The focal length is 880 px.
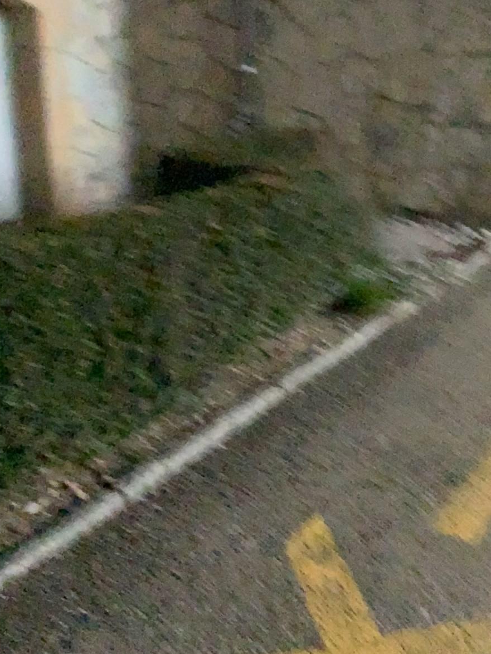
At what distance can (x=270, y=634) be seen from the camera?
2162 mm

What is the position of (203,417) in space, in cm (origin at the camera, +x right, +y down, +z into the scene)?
(-15, 32, 314)

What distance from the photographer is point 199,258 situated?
309 cm

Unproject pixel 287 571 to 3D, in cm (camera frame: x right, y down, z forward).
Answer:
(11, 66, 237)

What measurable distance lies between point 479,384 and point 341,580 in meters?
1.55

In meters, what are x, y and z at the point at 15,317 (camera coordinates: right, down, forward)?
(-0.63, -0.03, 2.47)

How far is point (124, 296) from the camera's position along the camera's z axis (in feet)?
8.79

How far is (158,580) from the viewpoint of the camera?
237 centimetres

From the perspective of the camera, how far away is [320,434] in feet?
10.3

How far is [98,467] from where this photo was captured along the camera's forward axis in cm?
268

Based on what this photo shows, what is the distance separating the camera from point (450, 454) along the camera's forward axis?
121 inches

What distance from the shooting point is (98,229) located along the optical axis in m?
2.82

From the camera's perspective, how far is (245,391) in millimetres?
3390
